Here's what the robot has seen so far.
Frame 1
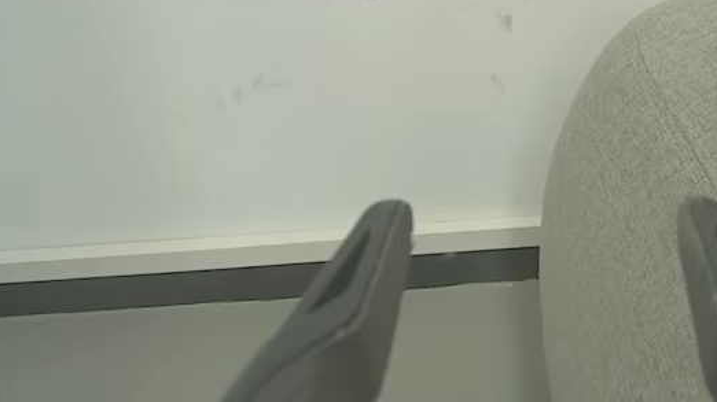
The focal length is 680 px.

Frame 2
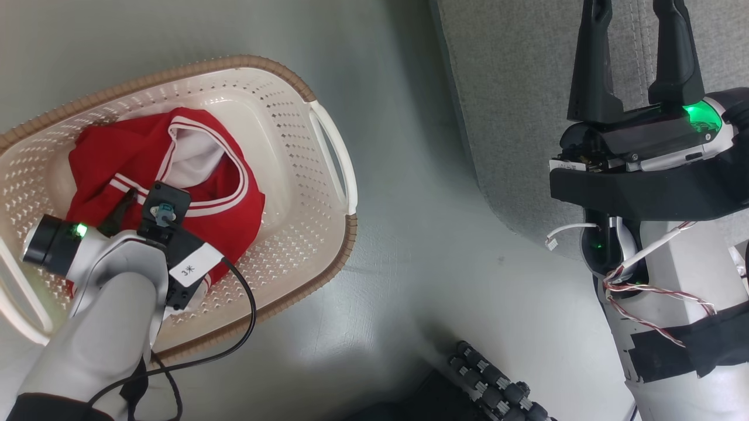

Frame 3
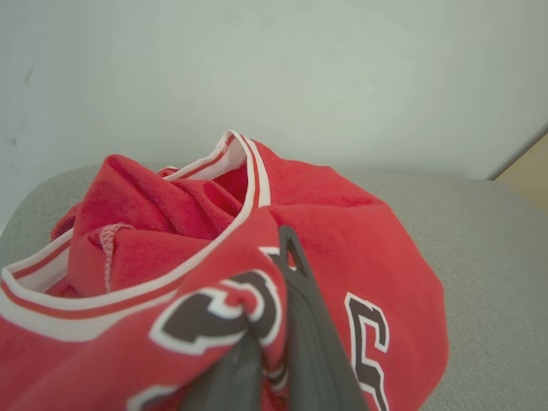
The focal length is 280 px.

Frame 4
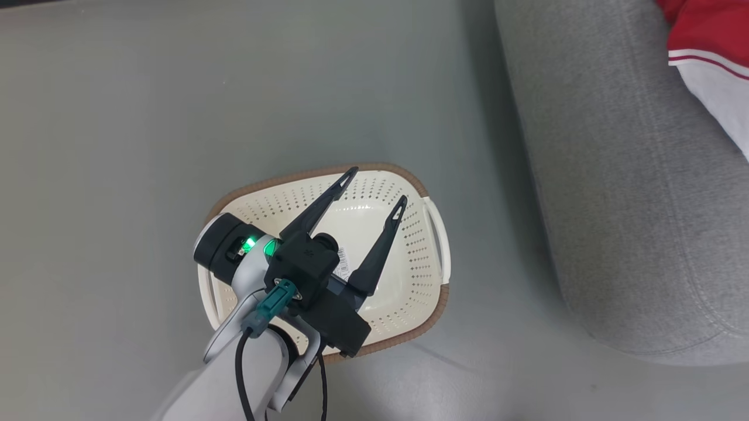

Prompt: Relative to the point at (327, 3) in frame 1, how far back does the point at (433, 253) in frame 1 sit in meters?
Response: Along the optical axis, the point at (433, 253) in frame 1 is offset behind the point at (327, 3) in frame 1 by 0.105 m.

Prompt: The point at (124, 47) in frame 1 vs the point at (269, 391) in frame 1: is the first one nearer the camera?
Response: nope

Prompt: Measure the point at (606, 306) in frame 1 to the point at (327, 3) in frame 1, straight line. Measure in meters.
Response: A straight line from the point at (606, 306) in frame 1 to the point at (327, 3) in frame 1 would be 0.315 m long.

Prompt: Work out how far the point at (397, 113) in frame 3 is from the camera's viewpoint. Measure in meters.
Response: Looking through the camera, the point at (397, 113) in frame 3 is about 0.503 m away.

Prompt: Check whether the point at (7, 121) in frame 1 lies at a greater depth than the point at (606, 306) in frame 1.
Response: yep

